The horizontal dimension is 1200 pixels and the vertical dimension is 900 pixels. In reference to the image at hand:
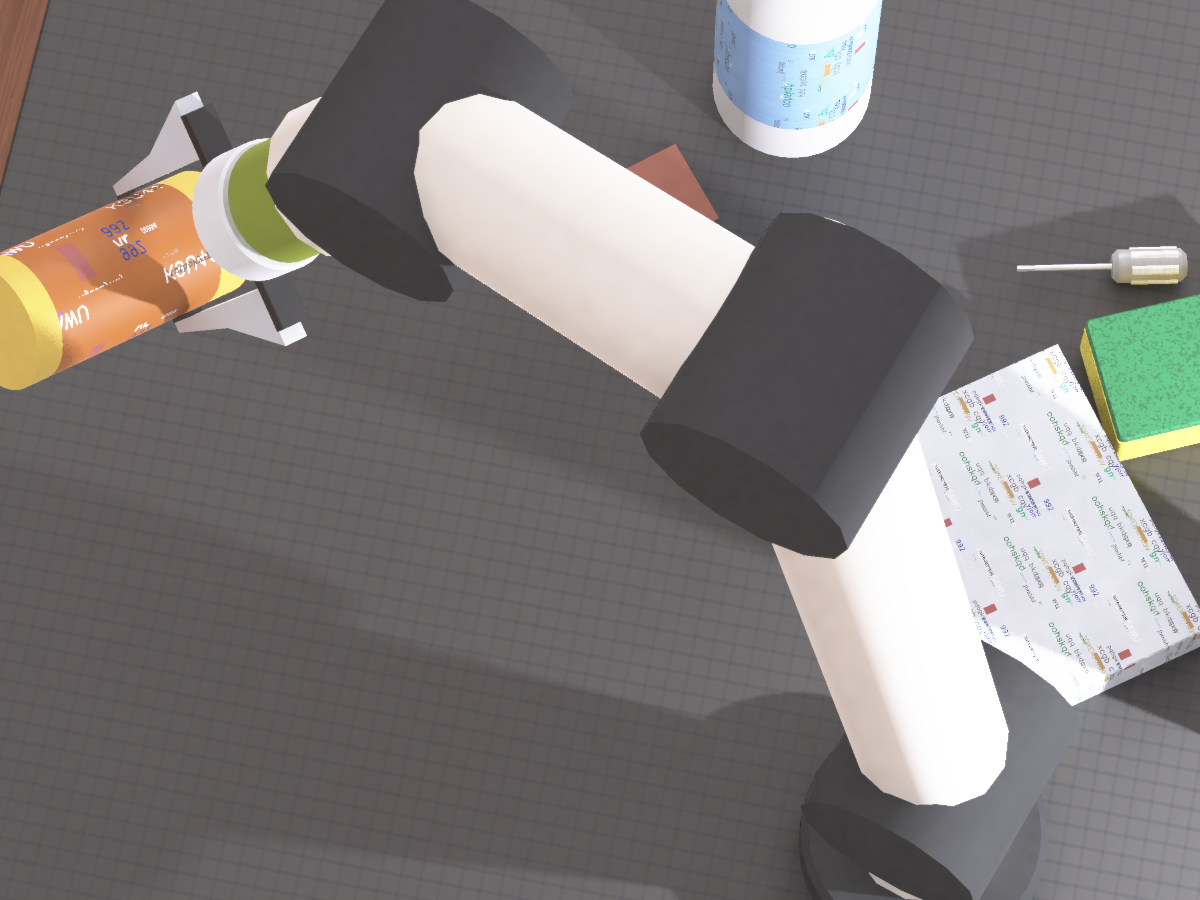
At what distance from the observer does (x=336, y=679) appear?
8.394ft

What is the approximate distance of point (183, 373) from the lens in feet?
8.579

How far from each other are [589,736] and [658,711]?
1.54 inches

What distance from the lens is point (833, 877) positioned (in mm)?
2486

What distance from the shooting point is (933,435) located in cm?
256.8

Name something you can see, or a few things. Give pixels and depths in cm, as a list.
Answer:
- bottle [103, 281]: 229.1 cm
- screwdriver [1134, 265]: 261.3 cm

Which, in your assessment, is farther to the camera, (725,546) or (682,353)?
(725,546)

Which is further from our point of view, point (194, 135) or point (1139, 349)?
point (1139, 349)

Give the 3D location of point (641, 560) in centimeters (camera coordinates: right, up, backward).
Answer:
(2.2, -5.9, -257.9)

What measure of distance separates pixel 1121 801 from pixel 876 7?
0.438 m

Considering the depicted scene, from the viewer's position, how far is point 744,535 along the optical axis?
101.72 inches

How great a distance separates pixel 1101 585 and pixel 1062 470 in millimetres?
67

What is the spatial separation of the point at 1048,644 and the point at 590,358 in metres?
0.299

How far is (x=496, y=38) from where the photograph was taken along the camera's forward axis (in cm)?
212.5

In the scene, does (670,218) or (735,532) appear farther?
(735,532)

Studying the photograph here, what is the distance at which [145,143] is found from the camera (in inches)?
104.67

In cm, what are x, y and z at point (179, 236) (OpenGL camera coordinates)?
(-20.4, 10.3, -232.2)

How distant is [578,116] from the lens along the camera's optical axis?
8.737ft
